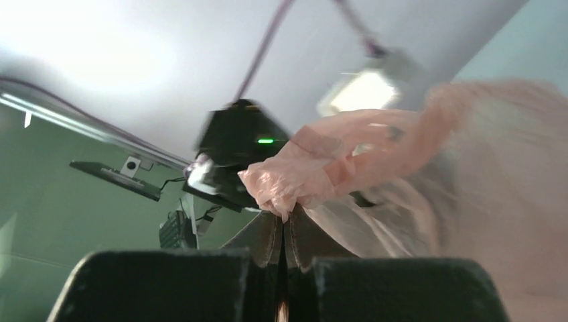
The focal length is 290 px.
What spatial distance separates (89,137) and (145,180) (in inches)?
7.49

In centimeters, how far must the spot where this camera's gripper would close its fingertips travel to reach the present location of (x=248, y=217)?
87.6

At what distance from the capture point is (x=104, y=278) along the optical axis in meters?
0.03

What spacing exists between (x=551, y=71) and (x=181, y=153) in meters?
0.85

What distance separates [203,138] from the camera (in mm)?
218

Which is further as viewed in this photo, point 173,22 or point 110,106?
point 110,106

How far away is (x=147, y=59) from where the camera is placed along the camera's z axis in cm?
67.4

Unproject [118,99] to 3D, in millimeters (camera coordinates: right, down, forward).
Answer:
(-426, -156, 728)

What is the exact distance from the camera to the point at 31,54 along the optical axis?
0.65 metres

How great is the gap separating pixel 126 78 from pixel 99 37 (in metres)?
0.10

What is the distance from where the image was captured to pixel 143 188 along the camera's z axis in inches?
28.95

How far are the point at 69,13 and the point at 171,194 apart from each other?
514mm

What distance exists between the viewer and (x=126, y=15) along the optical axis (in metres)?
0.61

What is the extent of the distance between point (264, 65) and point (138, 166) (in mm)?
452

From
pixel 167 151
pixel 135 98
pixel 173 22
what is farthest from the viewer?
pixel 167 151

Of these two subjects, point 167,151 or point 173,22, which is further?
point 167,151

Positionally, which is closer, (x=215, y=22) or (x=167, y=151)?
(x=215, y=22)

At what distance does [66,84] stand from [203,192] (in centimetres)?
50.1

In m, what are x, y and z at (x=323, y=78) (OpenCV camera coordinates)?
(0.095, -0.209, 0.733)

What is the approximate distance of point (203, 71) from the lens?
700mm

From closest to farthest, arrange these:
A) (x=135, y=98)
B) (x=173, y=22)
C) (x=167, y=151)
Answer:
(x=173, y=22), (x=135, y=98), (x=167, y=151)

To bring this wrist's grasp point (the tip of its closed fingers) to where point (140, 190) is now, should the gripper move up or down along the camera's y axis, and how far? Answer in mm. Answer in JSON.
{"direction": "down", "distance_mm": 54}

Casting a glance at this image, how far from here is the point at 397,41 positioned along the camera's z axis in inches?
27.19

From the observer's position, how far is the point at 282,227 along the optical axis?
0.314 feet

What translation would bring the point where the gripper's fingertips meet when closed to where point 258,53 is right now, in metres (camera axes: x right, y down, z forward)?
(-0.064, -0.273, 0.535)

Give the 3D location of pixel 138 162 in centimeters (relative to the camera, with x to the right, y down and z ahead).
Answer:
(-41.5, 0.4, 80.9)

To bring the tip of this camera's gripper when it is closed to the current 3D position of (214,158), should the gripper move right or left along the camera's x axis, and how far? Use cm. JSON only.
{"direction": "left", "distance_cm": 5.0}
